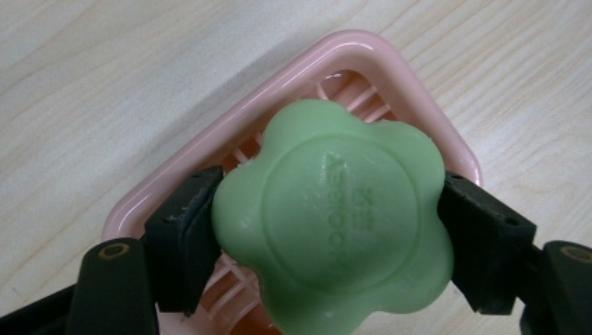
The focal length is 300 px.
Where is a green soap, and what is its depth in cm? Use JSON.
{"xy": [327, 222], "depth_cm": 7.4}
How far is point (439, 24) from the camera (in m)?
0.141
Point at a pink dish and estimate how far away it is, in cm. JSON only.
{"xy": [352, 71], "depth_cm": 12.2}
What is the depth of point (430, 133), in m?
0.111
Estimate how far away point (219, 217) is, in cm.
7.5
